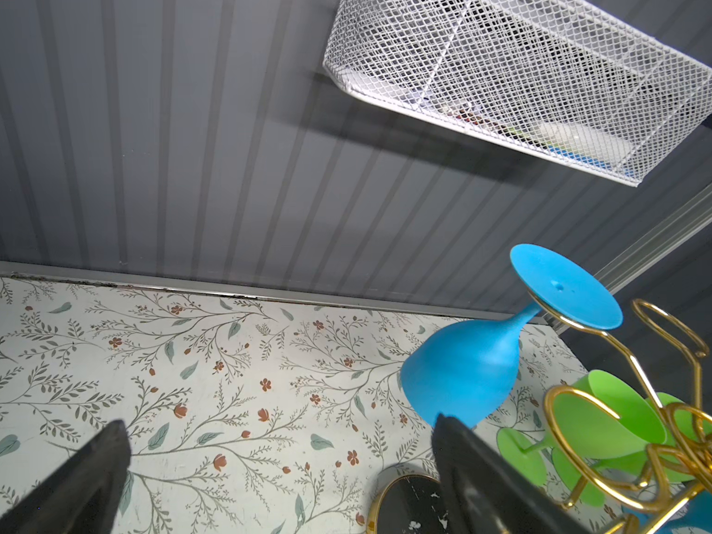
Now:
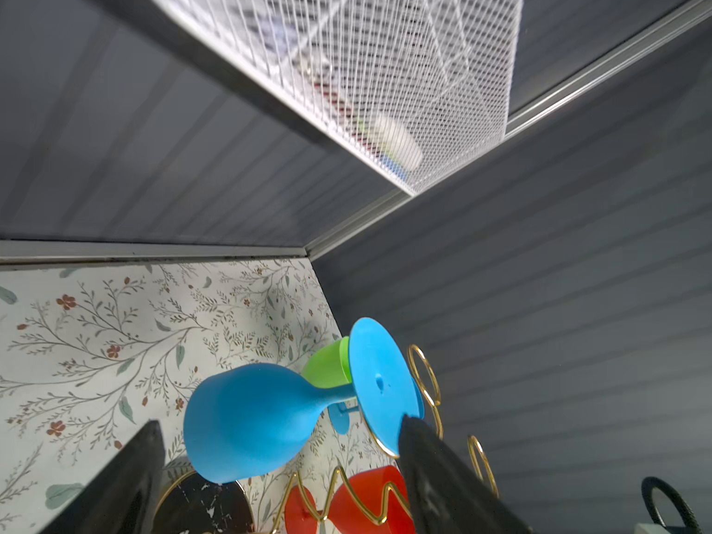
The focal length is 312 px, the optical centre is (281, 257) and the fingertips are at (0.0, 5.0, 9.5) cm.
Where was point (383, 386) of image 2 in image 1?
[564, 290]
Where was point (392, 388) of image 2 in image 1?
[577, 293]
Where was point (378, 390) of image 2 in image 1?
[558, 291]
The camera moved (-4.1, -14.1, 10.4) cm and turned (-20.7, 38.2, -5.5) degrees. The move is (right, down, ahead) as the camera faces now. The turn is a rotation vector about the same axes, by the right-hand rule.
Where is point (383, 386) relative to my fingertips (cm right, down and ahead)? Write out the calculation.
Same point in image 1: (564, 290)
Lens distortion: small
Corrected for the turn = (564, 290) rotated by (20.7, -38.2, 5.5) degrees = (305, 190)
Shift in y = 190 - 386 = -196 px
Pixels from centre = 190 - 257 = -67 px
Depth = (focal length * move down - pixels from centre * move ahead) / shift = (312 * (-14.1) - (-67) * 10.4) / (-196) = (-4399.2 - (-696.8)) / (-196) = -3702.4 / (-196) = 18.9 cm
Right of the camera ~ 6.2 cm
Down from the camera ~ 7.4 cm
From the fingertips = (right, down, depth) - fingertips = (6.2, 7.4, 18.9) - (0.0, 5.0, 9.5) = (6.2, 2.4, 9.4) cm
Between the fingers? no
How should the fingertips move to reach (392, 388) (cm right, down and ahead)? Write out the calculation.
Same point in image 1: (577, 293)
Lens distortion: small
Corrected for the turn = (577, 293) rotated by (20.7, -38.2, 5.5) degrees = (312, 193)
Shift in y = 193 - 388 = -195 px
Pixels from centre = 193 - 257 = -64 px
Depth = (focal length * move down - pixels from centre * move ahead) / shift = (312 * (-14.1) - (-64) * 10.4) / (-195) = (-4399.2 - (-665.6)) / (-195) = -3733.6 / (-195) = 19.1 cm
Right of the camera ~ 6.8 cm
Down from the camera ~ 7.6 cm
From the fingertips = (right, down, depth) - fingertips = (6.8, 7.6, 19.1) - (0.0, 5.0, 9.5) = (6.8, 2.6, 9.6) cm
Between the fingers? no
